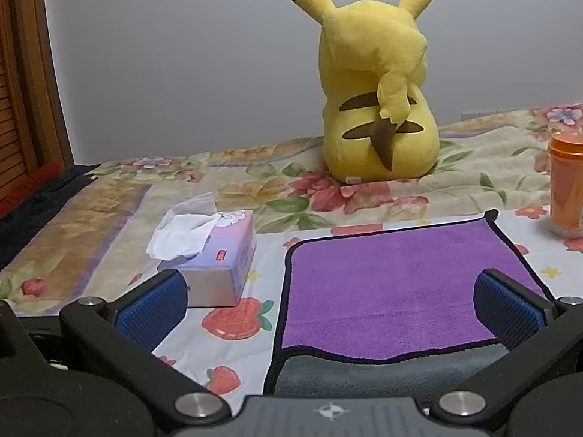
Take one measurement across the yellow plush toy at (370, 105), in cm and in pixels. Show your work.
True size ~ 35.0 cm
Opposite edges: (363, 0), (376, 179)
Apparent size = sqrt((376 - 363)**2 + (179 - 0)**2) = 179 px
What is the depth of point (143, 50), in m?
1.734
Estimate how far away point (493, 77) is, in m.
1.841
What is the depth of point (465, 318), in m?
0.419
